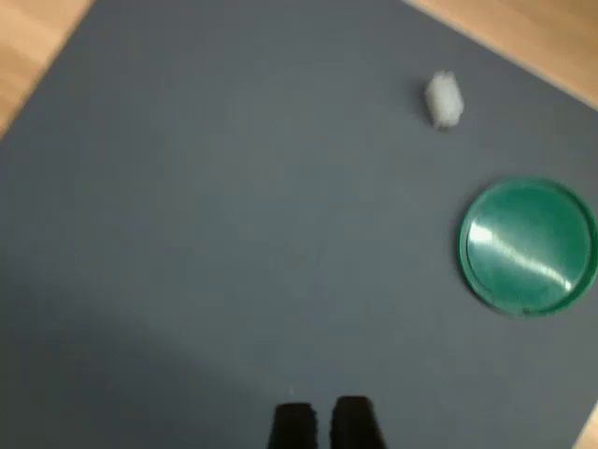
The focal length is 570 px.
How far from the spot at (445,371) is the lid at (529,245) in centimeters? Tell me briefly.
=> ~9.5 cm
